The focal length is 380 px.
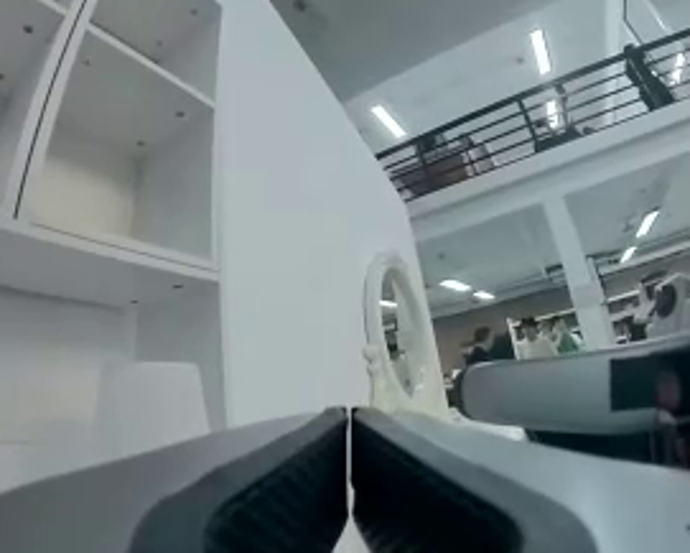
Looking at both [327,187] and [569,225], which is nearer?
[327,187]

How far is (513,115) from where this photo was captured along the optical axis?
398.5 centimetres

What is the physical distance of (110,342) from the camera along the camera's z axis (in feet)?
1.938

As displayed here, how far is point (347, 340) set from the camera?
4.309 ft

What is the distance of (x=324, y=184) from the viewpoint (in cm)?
145.9

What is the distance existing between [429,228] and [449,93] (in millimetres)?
2292

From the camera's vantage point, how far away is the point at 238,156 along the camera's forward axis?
1004 millimetres

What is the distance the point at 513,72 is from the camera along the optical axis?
4.678 meters

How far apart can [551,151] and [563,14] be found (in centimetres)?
240.0

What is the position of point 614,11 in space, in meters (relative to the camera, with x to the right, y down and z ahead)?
(3.810, -3.525, 3.880)

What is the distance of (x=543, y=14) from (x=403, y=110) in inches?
95.28

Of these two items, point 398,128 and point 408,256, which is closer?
point 408,256

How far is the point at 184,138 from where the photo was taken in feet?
2.077

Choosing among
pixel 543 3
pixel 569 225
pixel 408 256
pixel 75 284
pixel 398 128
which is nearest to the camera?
pixel 75 284

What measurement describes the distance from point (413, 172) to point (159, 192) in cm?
412.3

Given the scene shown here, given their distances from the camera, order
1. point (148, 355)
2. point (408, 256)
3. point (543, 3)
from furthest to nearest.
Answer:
point (543, 3), point (408, 256), point (148, 355)

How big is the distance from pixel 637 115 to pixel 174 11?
419.7 centimetres

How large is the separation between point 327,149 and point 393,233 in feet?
2.104

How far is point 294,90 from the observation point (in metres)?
1.435

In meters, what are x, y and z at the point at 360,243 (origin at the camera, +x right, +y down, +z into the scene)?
(0.065, -0.139, 1.618)

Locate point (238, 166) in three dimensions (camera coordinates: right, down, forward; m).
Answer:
(-0.296, -0.298, 1.001)

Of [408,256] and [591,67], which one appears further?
[591,67]

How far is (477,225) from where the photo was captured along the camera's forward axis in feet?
13.076
